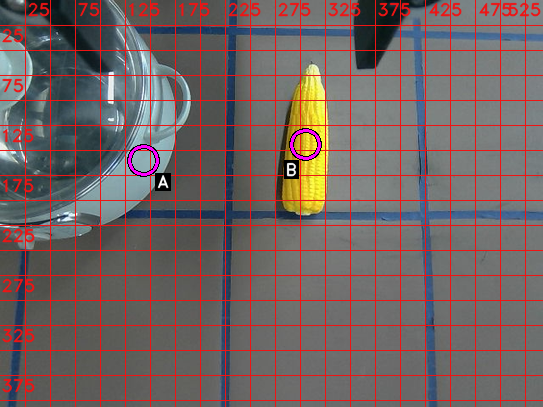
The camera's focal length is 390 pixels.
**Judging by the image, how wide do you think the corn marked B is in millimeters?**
53 mm.

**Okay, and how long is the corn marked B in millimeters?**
185 mm.

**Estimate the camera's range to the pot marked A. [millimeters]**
390 mm.

